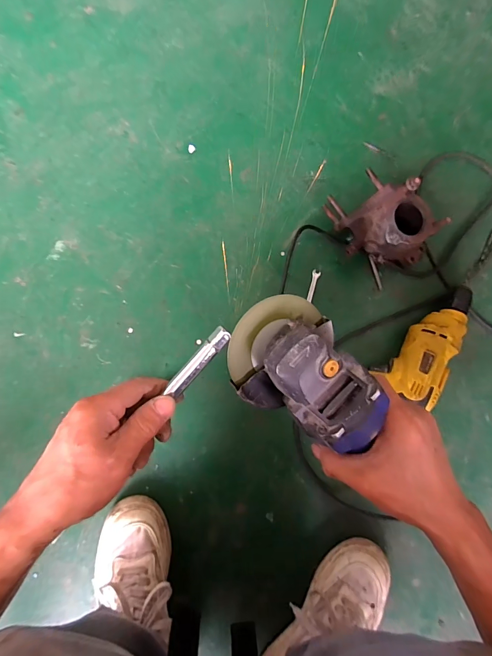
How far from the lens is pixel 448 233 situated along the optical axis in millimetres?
643

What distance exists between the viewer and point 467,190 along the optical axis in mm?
649

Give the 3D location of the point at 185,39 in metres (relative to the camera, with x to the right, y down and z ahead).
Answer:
(-0.114, -0.546, 0.640)

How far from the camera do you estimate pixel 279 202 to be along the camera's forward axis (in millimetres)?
615

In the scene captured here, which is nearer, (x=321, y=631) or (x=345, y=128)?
(x=321, y=631)

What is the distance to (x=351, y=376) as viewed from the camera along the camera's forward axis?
272mm

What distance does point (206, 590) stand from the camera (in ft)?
1.704

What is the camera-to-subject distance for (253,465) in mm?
547

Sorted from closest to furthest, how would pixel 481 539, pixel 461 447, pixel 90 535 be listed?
pixel 481 539 < pixel 90 535 < pixel 461 447

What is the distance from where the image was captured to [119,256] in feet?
1.909

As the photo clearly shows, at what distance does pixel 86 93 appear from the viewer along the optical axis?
2.053 ft

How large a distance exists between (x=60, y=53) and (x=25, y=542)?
77.8cm

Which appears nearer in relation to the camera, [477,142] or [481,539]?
[481,539]

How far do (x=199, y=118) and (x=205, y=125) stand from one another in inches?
0.66

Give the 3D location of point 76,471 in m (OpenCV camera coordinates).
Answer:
(-0.116, 0.098, 0.232)

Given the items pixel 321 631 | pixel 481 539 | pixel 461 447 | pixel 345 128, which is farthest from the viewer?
pixel 345 128

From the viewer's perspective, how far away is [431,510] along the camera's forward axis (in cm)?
26.3

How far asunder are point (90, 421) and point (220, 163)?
526mm

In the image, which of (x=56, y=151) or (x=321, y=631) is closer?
(x=321, y=631)

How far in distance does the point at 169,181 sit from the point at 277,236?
0.711ft

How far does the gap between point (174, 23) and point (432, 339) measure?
0.744m

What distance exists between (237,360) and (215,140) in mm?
493

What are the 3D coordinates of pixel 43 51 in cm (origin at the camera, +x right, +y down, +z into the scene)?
(-36.6, -50.0, 61.3)
